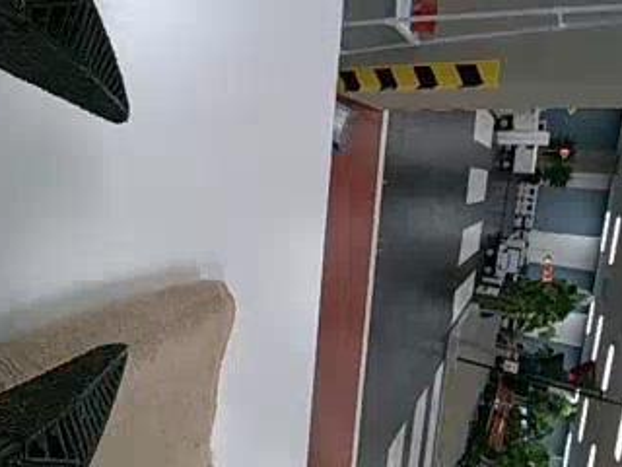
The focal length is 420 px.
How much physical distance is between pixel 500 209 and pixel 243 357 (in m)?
10.784

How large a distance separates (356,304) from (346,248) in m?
0.507

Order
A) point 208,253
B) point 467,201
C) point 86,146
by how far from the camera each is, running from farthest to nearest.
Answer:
1. point 467,201
2. point 208,253
3. point 86,146

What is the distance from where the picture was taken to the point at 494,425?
9.594 metres

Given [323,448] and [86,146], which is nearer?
[86,146]

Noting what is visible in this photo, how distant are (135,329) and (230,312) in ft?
0.290

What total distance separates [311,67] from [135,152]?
24.8 cm

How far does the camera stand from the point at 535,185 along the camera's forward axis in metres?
12.017

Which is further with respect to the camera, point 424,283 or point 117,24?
point 424,283

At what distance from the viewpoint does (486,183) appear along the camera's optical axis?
7904 millimetres

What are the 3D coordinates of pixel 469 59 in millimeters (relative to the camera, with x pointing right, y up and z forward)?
(676, 744, 1809)

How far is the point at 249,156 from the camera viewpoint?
38.6cm

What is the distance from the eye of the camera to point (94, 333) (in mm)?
255

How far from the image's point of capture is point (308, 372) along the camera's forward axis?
1.819 feet

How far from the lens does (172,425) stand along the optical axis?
30.4cm

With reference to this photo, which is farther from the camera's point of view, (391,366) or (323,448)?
(391,366)

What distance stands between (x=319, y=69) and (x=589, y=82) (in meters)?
1.739

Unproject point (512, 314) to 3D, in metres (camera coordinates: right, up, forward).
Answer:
(3.804, -1.530, 8.064)

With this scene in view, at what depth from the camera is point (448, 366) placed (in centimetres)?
638.4

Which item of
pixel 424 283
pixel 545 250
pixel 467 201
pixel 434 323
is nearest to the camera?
pixel 424 283

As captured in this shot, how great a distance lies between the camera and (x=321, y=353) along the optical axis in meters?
2.676

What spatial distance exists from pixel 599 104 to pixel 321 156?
7.249 ft

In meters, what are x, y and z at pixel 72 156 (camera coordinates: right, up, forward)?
(-0.141, 0.045, 0.243)
